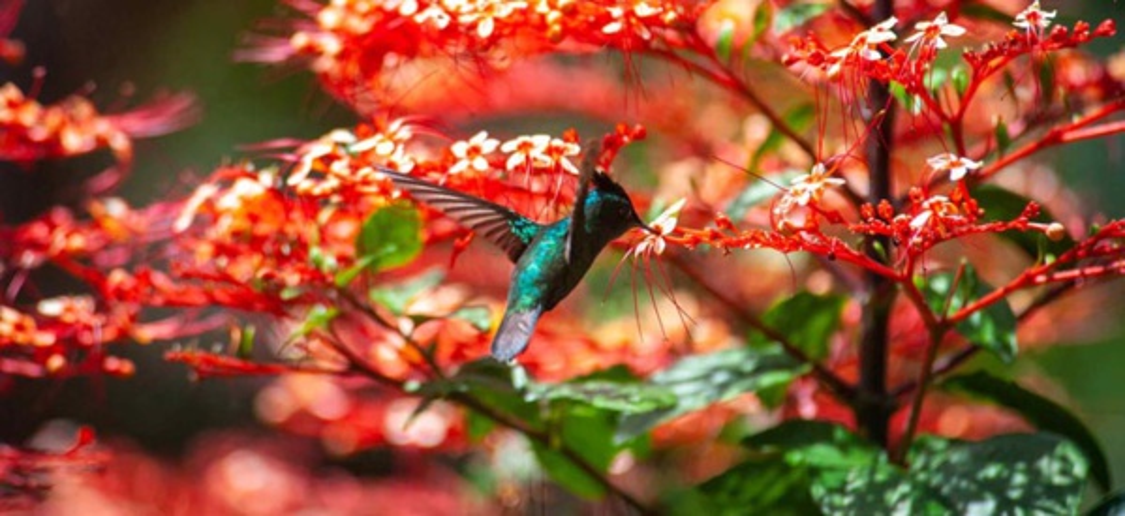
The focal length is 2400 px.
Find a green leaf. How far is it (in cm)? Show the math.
Position in the image: (712, 381)
Edges: (622, 419), (787, 355)
Span in the image = √((787 - 622)² + (419 - 355)²) = 177 px
Real span ≈ 6.8 cm
Depth = focal length × real span / span in the image = 2400 × 6.8 / 177 = 92.2 cm
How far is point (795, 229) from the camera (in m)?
0.773
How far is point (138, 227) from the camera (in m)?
1.009
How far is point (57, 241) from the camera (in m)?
1.007
